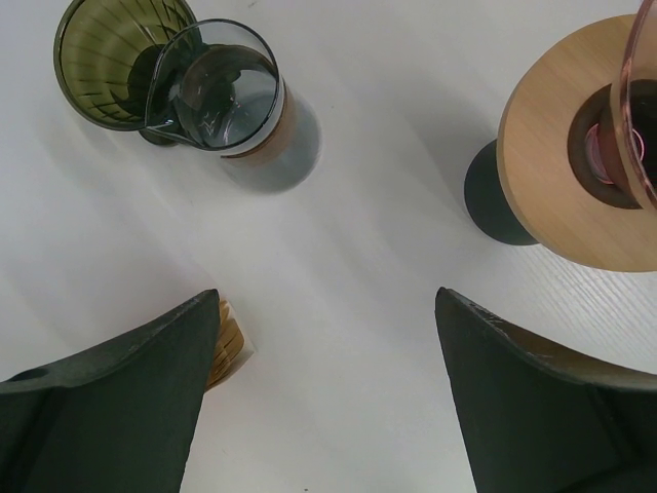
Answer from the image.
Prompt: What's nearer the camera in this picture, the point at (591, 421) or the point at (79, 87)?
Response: the point at (591, 421)

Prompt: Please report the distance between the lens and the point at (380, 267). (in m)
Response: 0.336 m

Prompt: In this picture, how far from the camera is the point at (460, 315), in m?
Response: 0.123 m

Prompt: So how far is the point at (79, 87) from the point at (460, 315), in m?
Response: 0.301 m

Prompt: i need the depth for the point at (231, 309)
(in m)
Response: 0.348 m

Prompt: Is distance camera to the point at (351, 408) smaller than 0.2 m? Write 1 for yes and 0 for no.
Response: 0

